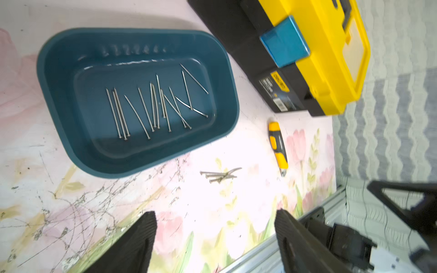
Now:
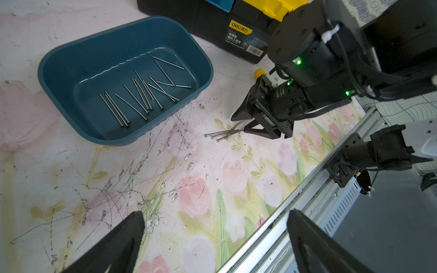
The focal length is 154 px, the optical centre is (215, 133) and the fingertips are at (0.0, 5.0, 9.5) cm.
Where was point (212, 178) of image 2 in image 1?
[190, 219]
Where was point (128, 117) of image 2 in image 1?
[130, 129]
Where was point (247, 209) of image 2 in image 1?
[209, 256]
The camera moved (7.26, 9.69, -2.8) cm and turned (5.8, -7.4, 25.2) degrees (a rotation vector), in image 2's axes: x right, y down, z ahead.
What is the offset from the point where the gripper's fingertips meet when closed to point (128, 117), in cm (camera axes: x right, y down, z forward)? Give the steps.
In image 1: (130, 129)
Lens distortion: small
Corrected for the turn = (130, 129) rotated by (-5.8, 7.4, -25.2) degrees = (162, 175)
Parallax in y = 175 − 117 = 58 px
Pixels from centre = 175 − 133 = 42 px
Depth = (focal length × move down − pixels from centre × move ahead) ÷ parallax = (154 × 9.69 − 42 × (-2.8)) ÷ 58 = (1492.26 − (-117.6)) ÷ 58 = 1609.86 ÷ 58 = 27.8 cm
Right of the camera ≈ -15.7 cm
Down from the camera ≈ -2.7 cm
From the fingertips = (right, down, depth) − fingertips = (-15.7, -2.7, 27.8) − (0.0, 5.0, 9.5) = (-15.7, -7.7, 18.3) cm
Between the fingers? no
